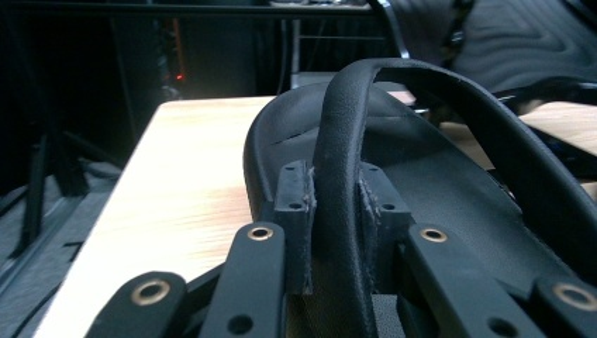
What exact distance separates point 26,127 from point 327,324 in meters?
1.39

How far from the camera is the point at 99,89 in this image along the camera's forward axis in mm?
1188

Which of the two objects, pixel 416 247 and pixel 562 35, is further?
pixel 562 35

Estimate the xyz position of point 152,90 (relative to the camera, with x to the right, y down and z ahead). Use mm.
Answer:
(-659, -355, 1384)

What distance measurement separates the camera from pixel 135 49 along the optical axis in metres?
1.24

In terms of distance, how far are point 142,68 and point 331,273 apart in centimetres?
146.7

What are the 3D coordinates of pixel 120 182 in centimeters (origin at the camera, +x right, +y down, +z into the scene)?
(-18.9, 1.5, 32.4)

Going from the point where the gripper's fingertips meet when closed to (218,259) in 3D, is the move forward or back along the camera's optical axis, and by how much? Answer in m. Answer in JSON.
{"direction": "forward", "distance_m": 0.123}

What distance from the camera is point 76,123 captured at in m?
1.21

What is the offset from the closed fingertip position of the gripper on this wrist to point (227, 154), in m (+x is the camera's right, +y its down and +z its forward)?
(-0.098, -0.025, 0.268)

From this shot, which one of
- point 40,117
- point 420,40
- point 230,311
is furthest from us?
point 40,117

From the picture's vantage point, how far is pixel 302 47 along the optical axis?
172.8 centimetres

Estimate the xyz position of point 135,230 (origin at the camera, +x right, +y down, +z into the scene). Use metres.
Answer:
(-0.140, 0.053, 0.262)

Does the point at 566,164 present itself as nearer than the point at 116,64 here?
Yes

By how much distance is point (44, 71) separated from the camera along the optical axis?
3.416 ft

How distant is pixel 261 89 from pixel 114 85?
74.8cm

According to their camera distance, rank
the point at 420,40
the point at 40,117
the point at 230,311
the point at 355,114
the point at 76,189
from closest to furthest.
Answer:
the point at 230,311
the point at 355,114
the point at 420,40
the point at 40,117
the point at 76,189

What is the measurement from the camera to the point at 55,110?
3.613 feet

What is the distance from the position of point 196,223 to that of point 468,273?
24.8 cm

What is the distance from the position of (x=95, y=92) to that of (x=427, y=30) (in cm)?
129.0

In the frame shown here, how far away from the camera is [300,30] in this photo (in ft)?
5.54

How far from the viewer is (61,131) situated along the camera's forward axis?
1.12m

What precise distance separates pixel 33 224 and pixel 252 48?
1191mm

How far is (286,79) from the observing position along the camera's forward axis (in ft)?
5.98

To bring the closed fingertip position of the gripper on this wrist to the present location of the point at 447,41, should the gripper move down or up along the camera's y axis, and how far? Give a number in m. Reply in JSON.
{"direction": "up", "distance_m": 0.106}

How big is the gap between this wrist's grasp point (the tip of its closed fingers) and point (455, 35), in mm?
196
